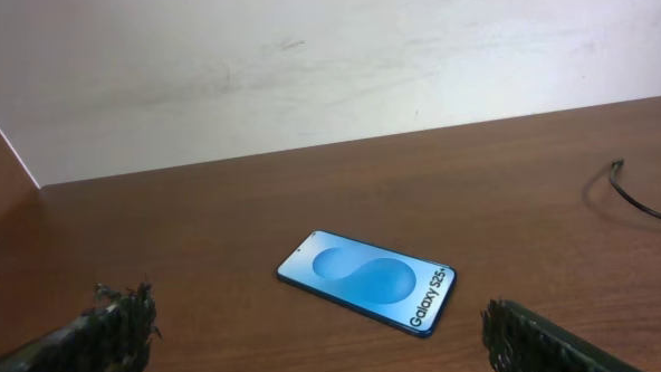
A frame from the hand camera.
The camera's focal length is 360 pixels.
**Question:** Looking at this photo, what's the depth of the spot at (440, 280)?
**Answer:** The depth is 12.4 in.

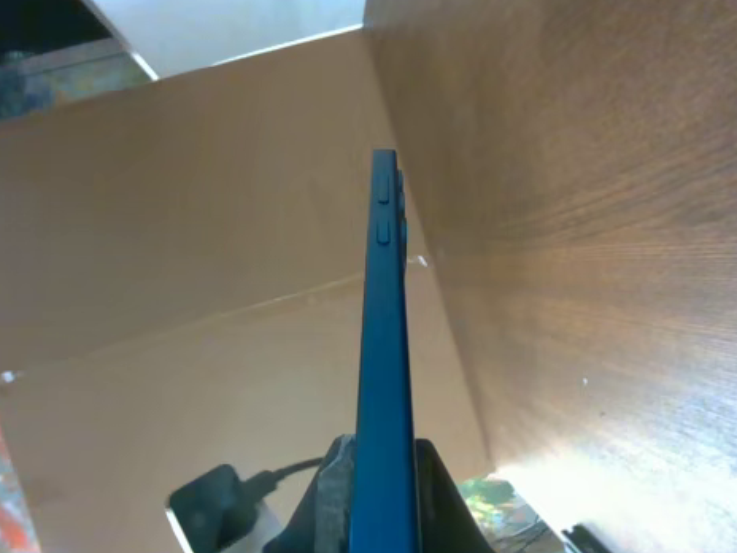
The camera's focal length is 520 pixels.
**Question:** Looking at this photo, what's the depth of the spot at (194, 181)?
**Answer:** The depth is 34.6 in.

